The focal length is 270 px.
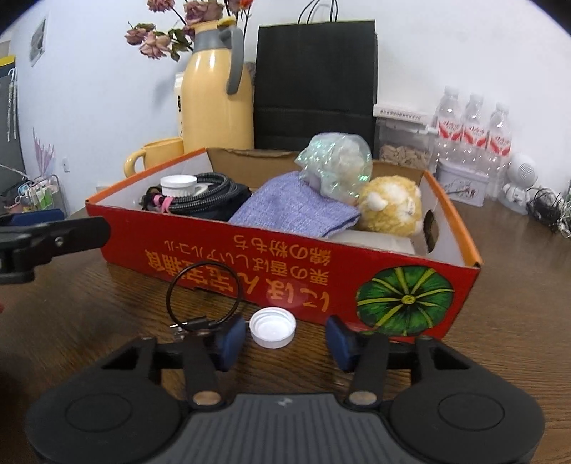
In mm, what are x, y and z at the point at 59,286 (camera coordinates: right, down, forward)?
(-243, 31, 207)

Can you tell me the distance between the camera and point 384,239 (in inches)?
7.63

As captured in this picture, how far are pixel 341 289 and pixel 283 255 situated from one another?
0.131ft

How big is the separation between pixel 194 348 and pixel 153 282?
0.528ft

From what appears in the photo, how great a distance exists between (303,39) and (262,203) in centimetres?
41.8

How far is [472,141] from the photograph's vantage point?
0.41m

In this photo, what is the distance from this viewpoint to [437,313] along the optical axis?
14.1cm

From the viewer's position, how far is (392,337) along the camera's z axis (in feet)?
0.54

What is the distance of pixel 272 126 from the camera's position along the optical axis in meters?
0.52

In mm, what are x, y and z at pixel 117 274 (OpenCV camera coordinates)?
(-167, 17, 226)

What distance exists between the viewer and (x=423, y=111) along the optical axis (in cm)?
47.1

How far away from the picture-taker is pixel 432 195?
0.810ft

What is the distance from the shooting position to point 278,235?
0.15 m

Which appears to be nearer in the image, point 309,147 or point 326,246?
point 326,246

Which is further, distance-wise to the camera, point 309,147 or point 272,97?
point 272,97

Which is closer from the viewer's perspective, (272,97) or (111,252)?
(111,252)

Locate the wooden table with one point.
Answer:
(518,286)

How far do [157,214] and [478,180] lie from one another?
514mm
